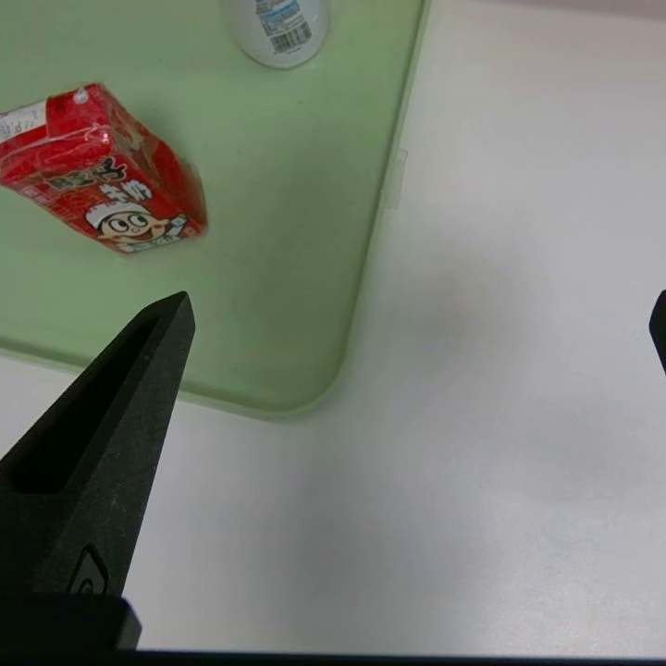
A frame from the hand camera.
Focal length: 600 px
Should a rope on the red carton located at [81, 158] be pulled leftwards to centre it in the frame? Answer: no
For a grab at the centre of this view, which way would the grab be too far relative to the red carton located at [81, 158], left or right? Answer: right
